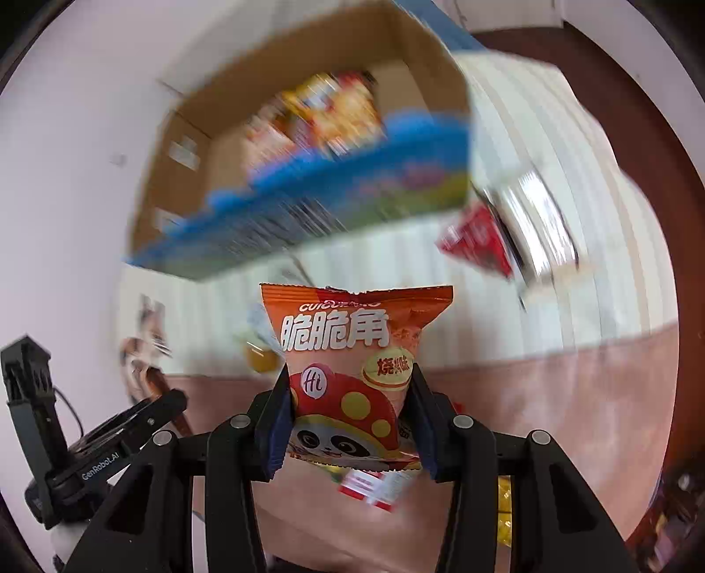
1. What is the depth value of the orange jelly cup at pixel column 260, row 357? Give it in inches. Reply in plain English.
In this image, the depth of the orange jelly cup at pixel column 260, row 357 is roughly 10.5 in.
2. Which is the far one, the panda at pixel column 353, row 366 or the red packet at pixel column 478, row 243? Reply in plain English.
Comparing the panda at pixel column 353, row 366 with the red packet at pixel column 478, row 243, the object at greater depth is the red packet.
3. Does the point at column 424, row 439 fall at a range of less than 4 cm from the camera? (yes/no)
no
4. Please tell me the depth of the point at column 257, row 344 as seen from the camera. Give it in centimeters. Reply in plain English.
The distance from the camera to the point at column 257, row 344 is 26.9 cm.
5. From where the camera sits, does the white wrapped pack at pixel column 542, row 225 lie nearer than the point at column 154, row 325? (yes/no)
yes
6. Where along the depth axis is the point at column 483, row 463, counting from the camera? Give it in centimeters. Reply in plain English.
The point at column 483, row 463 sits 5.1 cm from the camera.
